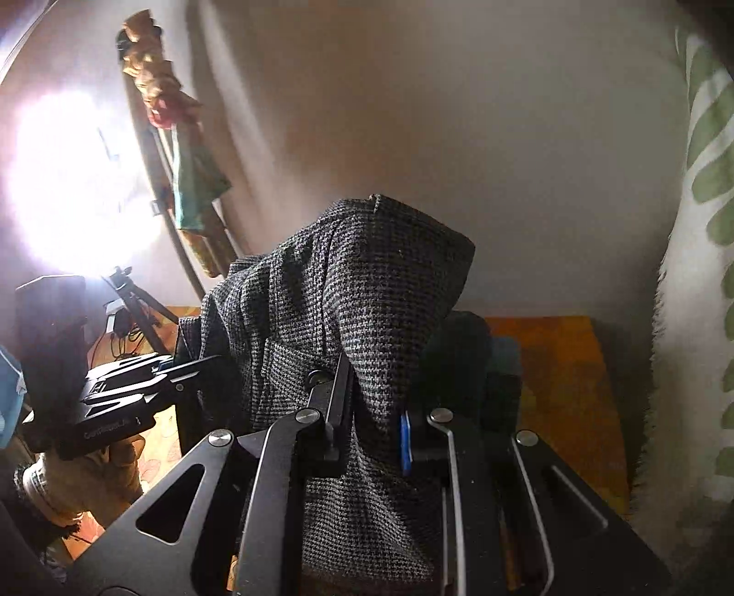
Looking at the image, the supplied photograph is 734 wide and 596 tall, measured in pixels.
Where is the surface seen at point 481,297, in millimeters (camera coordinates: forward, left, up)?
(342, -144, -10)

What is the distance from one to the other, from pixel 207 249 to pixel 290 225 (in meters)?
0.128

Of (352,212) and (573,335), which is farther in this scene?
(573,335)

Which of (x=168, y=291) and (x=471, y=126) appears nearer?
(x=471, y=126)

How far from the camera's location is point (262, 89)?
0.238 metres

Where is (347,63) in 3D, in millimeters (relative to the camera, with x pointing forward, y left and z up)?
(207, 20, 217)

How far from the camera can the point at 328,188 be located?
30.3 cm

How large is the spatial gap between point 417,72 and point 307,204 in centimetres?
19.6

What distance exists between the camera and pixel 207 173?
0.790ft

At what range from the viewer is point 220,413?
6.92 inches

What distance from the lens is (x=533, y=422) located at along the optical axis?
0.232 m

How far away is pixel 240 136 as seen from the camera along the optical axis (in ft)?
0.928

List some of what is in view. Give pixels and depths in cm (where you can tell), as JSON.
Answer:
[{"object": "pants", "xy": [358, 297], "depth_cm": 11.0}, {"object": "bright ring light", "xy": [78, 192]}]

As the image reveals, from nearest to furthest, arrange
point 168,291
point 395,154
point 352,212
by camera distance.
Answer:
1. point 352,212
2. point 395,154
3. point 168,291

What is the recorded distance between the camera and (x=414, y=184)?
27.5cm

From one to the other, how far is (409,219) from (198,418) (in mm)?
208

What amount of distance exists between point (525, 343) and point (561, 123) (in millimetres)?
259

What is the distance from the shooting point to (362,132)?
254mm
